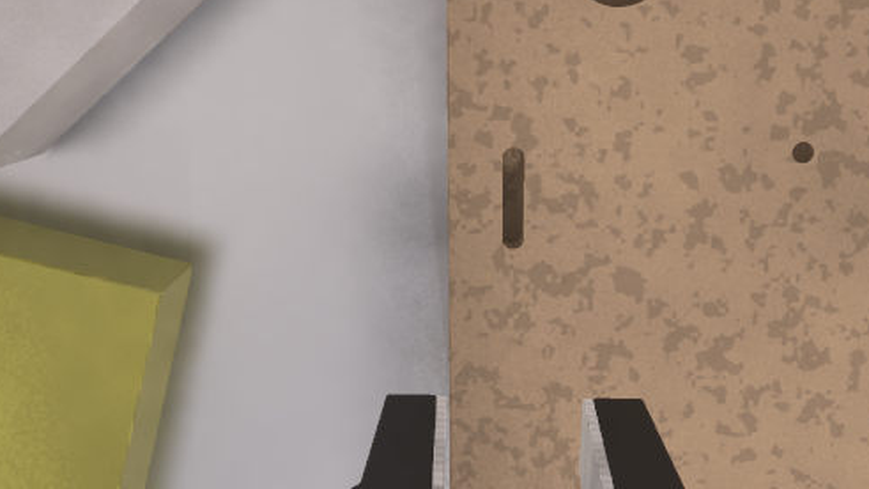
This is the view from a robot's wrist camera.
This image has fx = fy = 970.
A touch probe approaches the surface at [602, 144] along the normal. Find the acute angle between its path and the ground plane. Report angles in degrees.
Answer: 90°
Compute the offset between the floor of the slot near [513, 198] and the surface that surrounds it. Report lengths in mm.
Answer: 6 mm
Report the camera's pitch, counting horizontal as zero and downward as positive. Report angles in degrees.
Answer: 77°
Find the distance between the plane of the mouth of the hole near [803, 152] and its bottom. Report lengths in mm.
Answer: 3 mm
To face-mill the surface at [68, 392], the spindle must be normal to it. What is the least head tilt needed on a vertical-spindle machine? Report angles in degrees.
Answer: 0°
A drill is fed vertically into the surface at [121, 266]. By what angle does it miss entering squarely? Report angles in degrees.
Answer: 90°
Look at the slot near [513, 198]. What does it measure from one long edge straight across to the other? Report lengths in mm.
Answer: 5 mm
